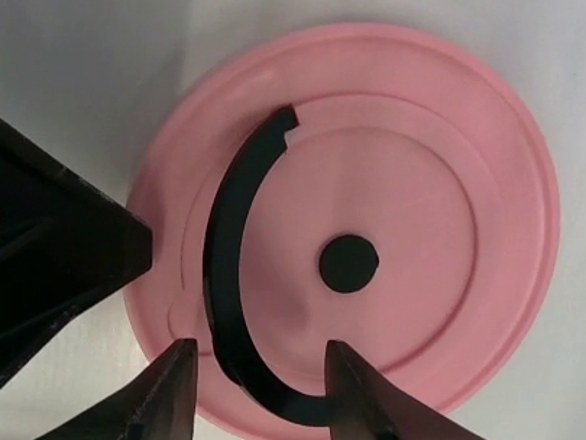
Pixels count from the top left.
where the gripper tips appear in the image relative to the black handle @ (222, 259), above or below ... below
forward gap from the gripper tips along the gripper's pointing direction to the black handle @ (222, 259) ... 0.015 m
